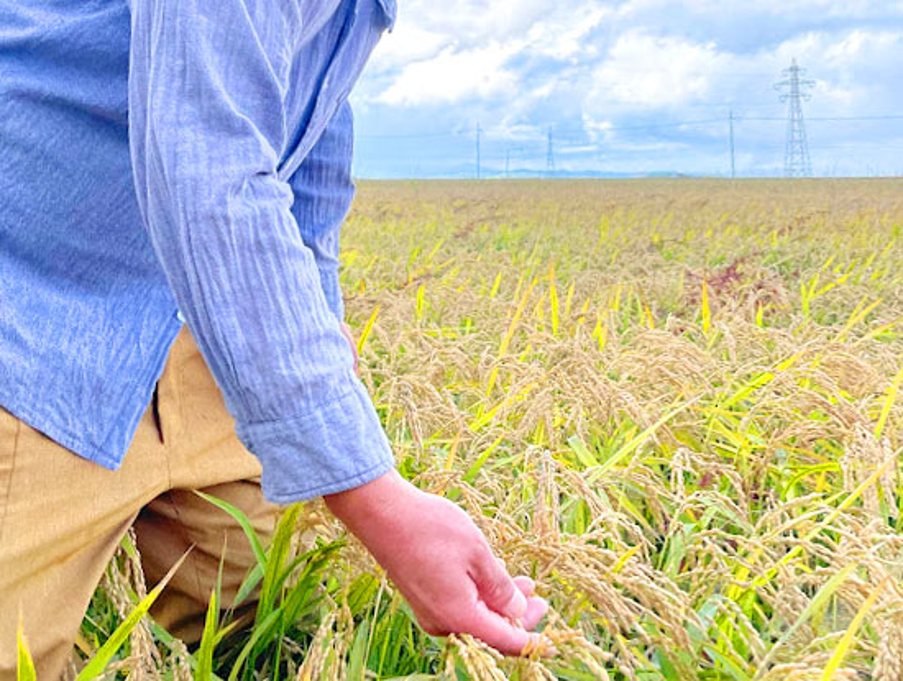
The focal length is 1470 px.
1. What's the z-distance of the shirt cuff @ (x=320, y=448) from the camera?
About 1.19 metres from the camera.
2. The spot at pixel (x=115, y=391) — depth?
The depth is 1.32 metres.
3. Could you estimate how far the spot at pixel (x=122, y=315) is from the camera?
It's 1.35 metres away.
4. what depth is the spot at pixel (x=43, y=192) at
It's about 1.32 metres away.
